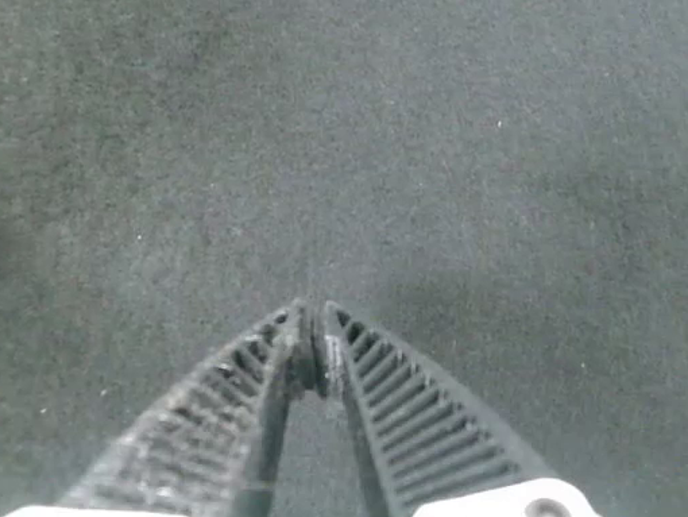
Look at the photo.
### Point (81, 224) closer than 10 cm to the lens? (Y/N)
N.

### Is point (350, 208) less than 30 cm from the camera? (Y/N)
Y.

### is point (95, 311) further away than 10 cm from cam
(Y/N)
Y.

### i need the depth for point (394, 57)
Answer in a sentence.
Its depth is about 20.6 cm.

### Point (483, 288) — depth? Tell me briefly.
18.8 cm.

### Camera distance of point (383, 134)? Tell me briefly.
19.9 cm.

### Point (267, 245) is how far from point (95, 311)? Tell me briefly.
Looks like 5.1 cm.

